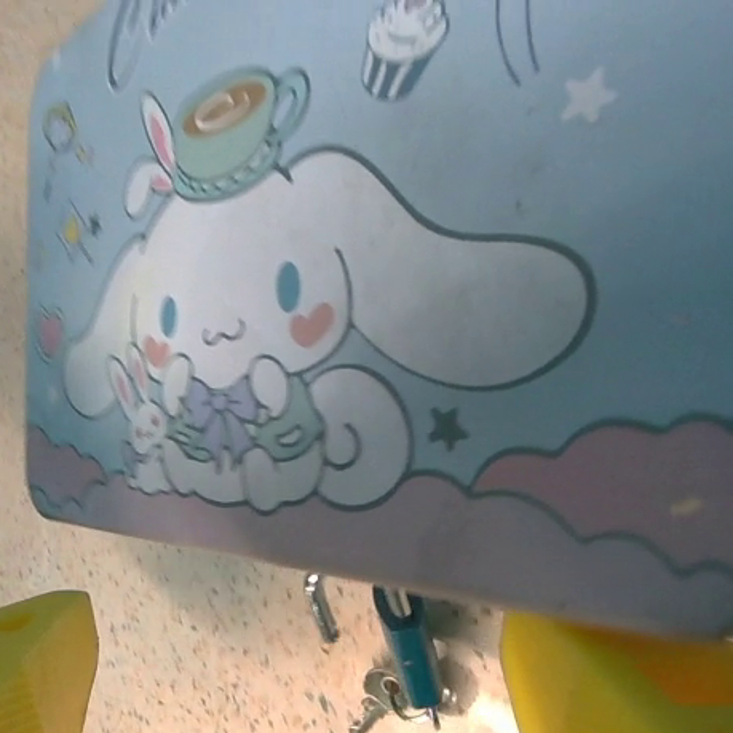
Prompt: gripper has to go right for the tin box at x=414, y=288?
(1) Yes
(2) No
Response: 1

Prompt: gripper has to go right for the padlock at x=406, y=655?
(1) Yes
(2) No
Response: 1

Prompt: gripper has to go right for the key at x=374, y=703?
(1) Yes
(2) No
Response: 1

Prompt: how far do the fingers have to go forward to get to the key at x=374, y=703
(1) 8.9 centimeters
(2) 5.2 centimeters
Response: 2

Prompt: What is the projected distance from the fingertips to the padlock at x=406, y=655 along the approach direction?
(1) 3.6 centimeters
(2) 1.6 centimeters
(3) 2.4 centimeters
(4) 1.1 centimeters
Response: 1

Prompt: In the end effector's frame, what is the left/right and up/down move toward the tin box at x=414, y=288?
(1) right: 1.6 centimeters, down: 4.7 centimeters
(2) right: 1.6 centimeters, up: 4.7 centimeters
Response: 2

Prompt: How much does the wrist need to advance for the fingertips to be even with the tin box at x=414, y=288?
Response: 1.4 centimeters.

